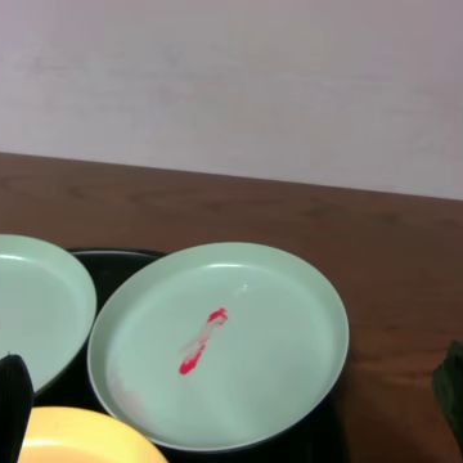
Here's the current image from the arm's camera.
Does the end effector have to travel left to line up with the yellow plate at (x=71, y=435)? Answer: Yes
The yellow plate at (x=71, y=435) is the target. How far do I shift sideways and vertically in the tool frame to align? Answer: Left by 3.5 inches, then down by 5.4 inches
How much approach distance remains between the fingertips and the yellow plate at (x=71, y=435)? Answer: 3.8 inches
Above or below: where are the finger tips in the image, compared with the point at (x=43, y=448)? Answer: Above
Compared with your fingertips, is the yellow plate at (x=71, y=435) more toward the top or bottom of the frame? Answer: Bottom
